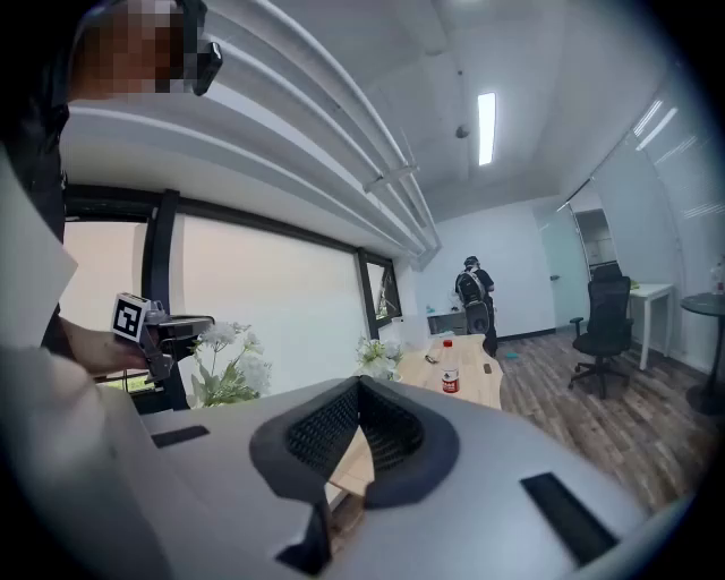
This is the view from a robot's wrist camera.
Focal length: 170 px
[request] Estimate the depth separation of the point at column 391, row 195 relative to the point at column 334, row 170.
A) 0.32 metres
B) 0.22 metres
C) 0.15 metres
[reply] A) 0.32 metres
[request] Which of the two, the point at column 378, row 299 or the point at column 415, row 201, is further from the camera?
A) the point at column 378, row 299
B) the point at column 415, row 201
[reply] A) the point at column 378, row 299
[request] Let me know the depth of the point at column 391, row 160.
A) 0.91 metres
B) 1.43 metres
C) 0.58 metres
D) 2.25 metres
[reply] A) 0.91 metres
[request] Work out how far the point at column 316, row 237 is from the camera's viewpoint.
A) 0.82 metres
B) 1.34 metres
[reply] B) 1.34 metres
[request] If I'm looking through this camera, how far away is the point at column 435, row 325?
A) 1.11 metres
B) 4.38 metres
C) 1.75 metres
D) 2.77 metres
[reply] D) 2.77 metres
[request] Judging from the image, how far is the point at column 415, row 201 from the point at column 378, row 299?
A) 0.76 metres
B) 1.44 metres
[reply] B) 1.44 metres
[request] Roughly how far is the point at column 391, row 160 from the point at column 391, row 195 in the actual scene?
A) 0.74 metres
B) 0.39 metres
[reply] B) 0.39 metres
